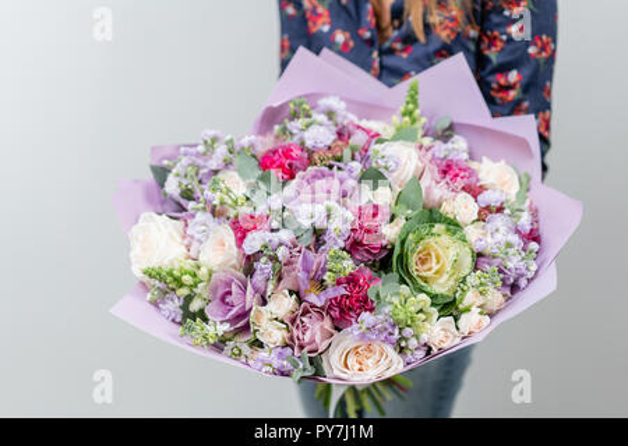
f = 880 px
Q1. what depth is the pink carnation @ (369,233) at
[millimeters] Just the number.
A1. 919

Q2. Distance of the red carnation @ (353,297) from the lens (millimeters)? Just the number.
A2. 901

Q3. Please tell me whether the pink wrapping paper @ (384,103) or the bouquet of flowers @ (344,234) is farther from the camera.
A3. pink wrapping paper

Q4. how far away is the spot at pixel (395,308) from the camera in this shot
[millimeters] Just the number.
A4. 888

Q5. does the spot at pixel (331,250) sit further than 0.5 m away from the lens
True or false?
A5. true

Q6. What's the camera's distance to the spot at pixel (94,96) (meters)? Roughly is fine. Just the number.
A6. 1.46

